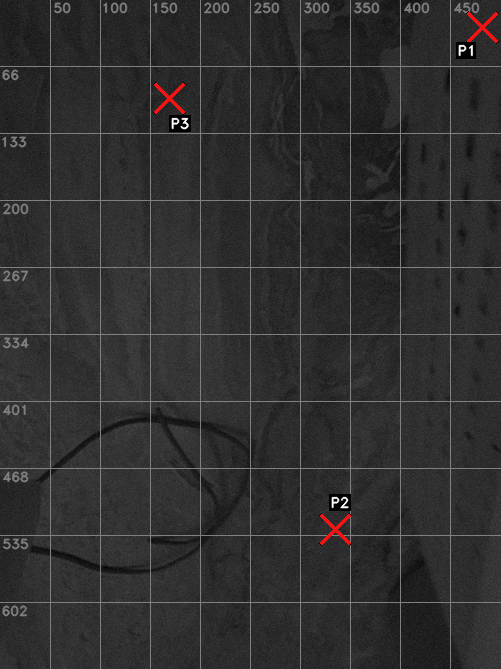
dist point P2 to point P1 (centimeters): 20.9
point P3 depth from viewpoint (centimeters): 14.6
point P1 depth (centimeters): 11.3
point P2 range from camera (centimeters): 26.4
